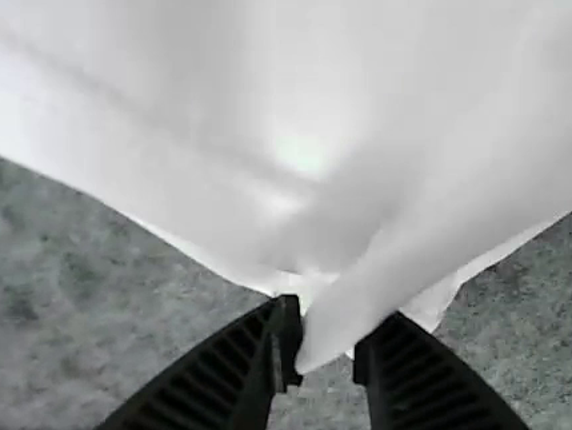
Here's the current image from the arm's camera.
### Distance between the spot at x=203, y=92 and the spot at x=95, y=39 please
(in cm) No need to be exact.
2 cm

### How far does the camera sit from the spot at x=95, y=39?
1: 37 cm
2: 11 cm
3: 20 cm
4: 68 cm
2: 11 cm

### Give me the range from the camera to the spot at x=84, y=62.
1: 11 cm
2: 5 cm
1: 11 cm

### At what distance from the camera does the spot at x=155, y=192 appear?
1: 26 cm
2: 12 cm
3: 18 cm
4: 9 cm
2: 12 cm

### If I'm looking through this camera, how far away is the spot at x=122, y=315?
1: 31 cm
2: 7 cm
3: 14 cm
4: 3 cm
3: 14 cm

